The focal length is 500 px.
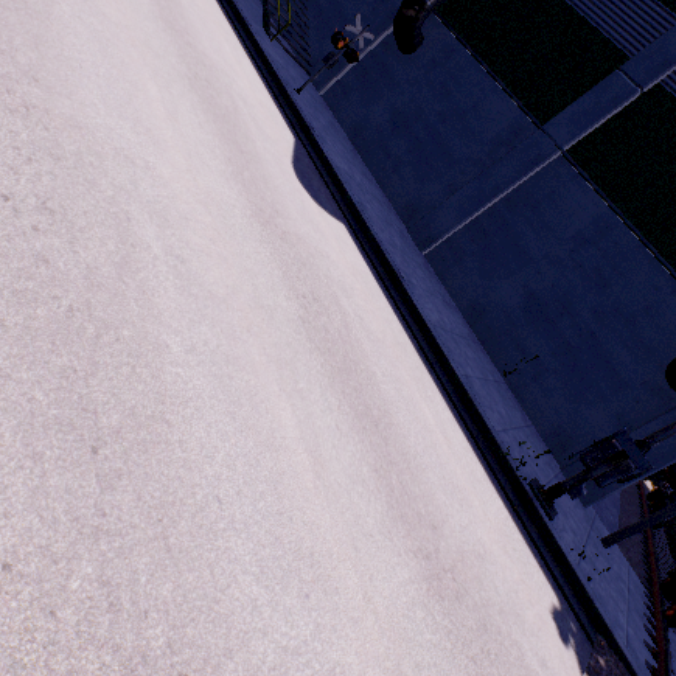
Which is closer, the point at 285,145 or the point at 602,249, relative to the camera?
the point at 285,145

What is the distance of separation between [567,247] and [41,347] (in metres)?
13.1

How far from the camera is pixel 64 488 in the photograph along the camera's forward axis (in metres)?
2.83

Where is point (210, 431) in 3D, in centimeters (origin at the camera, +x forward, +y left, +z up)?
(394, 96, -68)

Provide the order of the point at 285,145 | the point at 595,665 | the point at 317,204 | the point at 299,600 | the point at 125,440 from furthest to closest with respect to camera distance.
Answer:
the point at 285,145
the point at 317,204
the point at 595,665
the point at 299,600
the point at 125,440

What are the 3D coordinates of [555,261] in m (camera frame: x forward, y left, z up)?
(13.24, -5.99, 2.13)

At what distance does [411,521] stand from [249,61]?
12243mm

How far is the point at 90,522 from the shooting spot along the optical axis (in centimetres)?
285

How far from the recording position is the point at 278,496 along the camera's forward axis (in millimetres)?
4155

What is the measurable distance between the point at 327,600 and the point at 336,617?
0.13 m

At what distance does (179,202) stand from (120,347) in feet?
7.92

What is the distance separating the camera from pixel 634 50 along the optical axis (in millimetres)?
12635

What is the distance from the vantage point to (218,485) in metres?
3.71

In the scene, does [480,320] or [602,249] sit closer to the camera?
[602,249]

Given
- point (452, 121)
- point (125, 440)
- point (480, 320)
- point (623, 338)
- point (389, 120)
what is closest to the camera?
point (125, 440)

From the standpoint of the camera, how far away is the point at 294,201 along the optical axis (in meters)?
8.85

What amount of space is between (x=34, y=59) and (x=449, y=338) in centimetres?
898

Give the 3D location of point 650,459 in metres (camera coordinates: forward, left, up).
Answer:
(11.60, -7.25, -2.75)

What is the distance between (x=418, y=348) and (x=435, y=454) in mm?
2843

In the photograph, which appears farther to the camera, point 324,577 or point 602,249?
point 602,249

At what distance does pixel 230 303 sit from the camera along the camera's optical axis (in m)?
5.18

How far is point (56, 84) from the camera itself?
4.85m

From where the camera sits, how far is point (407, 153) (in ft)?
52.3
